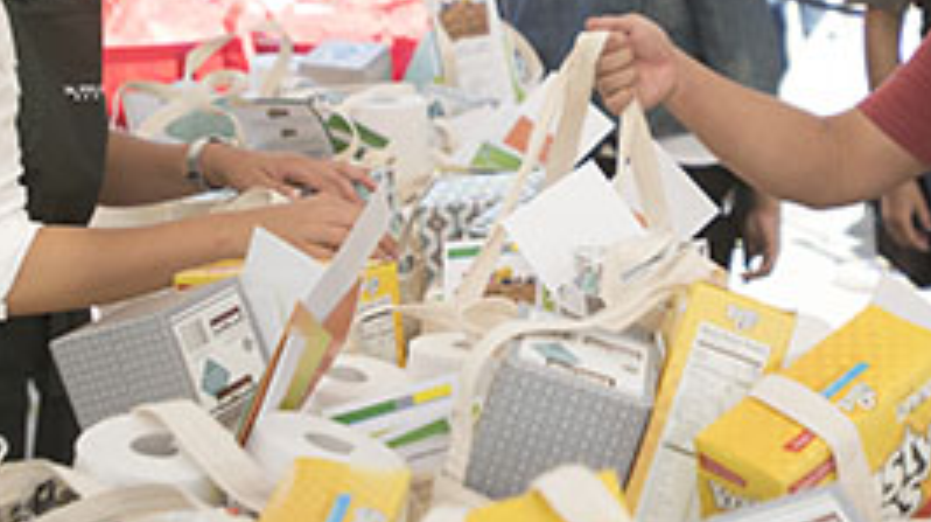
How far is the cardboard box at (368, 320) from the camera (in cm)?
225.5
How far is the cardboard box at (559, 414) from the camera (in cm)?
163.6
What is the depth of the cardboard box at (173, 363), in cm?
194.2
